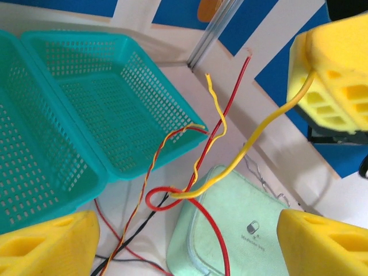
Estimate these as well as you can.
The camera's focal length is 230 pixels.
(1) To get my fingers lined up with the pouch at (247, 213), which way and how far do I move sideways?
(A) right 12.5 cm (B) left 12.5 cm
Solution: (A)
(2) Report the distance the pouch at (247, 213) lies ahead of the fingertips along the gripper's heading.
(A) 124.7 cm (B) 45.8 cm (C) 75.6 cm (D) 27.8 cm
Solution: (D)
